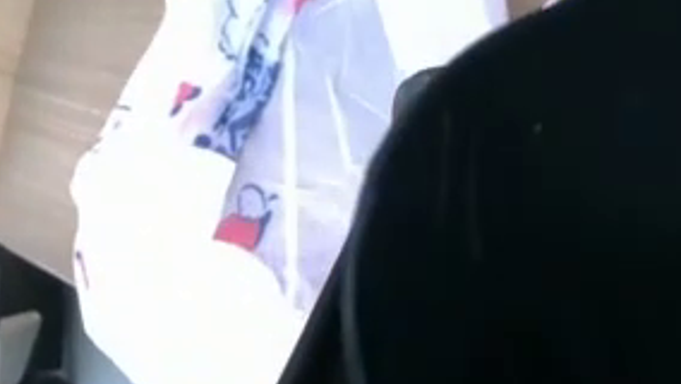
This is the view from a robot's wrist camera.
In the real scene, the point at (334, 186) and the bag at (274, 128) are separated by 6.6 centimetres, point to point.
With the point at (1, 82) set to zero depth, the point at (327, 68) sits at -30.9 centimetres.
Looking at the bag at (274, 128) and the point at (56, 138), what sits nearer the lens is the bag at (274, 128).
